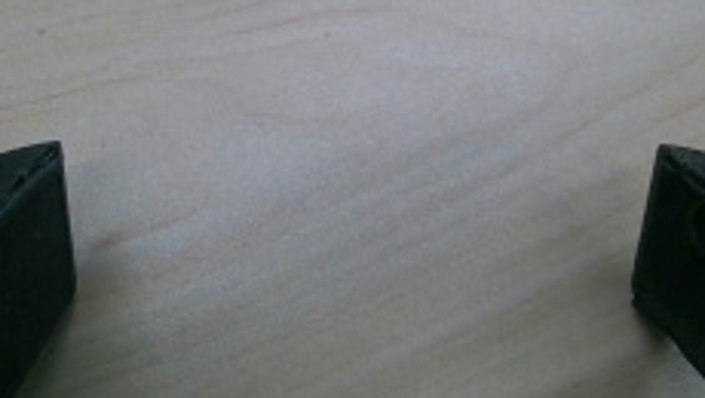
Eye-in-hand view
Question: Is the point at (x=130, y=249) farther from the camera than the point at (x=390, y=4), or is it the other way around?
a. the point at (x=390, y=4)
b. the point at (x=130, y=249)
Answer: a

Question: How far is it from the point at (x=240, y=163) over to the point at (x=130, y=249)? In millimeters, please. Roughly is fine.
Answer: 22 millimetres

Question: What's the depth to the point at (x=176, y=16)?
a. 206 millimetres
b. 118 millimetres
c. 359 millimetres
d. 627 millimetres
Answer: b

